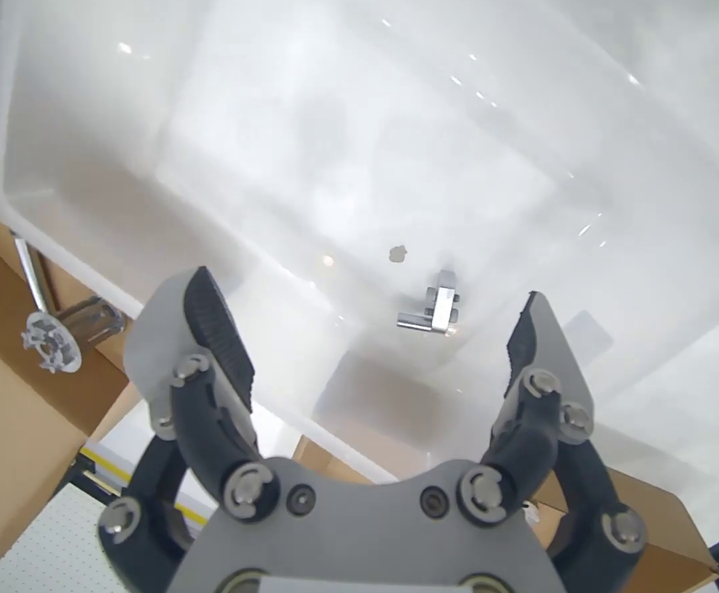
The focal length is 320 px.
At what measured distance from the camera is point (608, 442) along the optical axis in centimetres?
26.4

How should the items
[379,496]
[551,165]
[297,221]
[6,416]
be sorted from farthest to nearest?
[6,416] → [297,221] → [551,165] → [379,496]

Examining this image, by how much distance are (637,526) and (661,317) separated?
0.207m

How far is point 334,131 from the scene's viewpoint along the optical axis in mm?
187

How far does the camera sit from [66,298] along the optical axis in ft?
0.906

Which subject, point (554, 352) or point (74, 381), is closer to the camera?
point (554, 352)

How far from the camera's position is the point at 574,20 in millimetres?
145

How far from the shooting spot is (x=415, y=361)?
0.257m

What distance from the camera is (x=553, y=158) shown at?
0.580 ft

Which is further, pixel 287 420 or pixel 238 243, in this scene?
pixel 238 243

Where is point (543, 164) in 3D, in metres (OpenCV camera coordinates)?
(0.106, -0.076, 0.179)

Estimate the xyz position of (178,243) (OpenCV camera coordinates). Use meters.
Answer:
(-0.125, -0.036, 0.211)

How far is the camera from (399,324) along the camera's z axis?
0.225 metres

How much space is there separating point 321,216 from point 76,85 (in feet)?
0.582

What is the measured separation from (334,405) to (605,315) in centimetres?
19.1

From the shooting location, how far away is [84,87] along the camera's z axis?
0.599 feet

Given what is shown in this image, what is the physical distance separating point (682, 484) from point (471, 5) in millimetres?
415

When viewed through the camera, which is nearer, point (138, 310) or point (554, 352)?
point (554, 352)

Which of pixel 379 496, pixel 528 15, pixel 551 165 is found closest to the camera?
pixel 379 496

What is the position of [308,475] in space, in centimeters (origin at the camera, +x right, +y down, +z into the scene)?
(-1.0, 3.7, 6.6)

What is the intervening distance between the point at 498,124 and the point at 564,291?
118 millimetres

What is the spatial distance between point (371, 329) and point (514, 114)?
0.541 feet

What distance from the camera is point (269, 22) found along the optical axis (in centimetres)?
16.4
